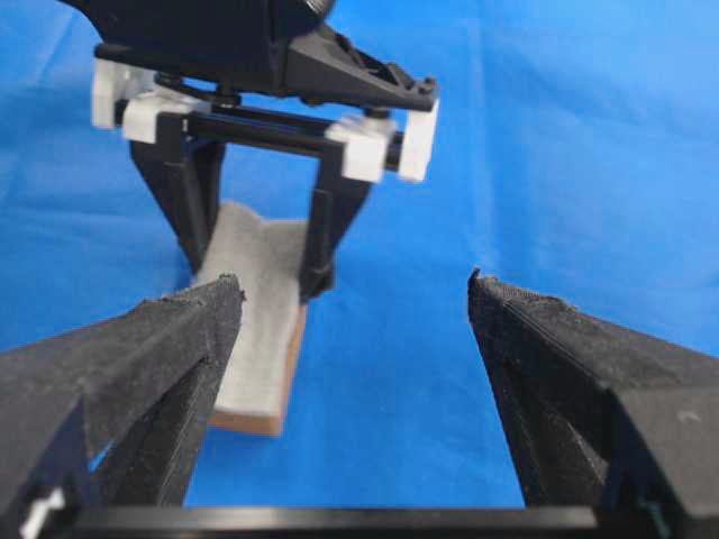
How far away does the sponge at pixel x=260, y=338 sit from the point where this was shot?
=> 28.9 cm
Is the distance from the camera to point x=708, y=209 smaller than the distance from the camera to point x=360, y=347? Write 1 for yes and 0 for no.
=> 0
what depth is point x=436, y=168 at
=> 40.6 cm
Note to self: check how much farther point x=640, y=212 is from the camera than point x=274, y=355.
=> 11.0 cm
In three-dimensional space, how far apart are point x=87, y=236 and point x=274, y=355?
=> 14.8 cm
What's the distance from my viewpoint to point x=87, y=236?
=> 37.3 cm
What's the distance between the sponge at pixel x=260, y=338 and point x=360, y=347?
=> 7.0 cm
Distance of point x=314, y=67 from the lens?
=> 23.9 cm
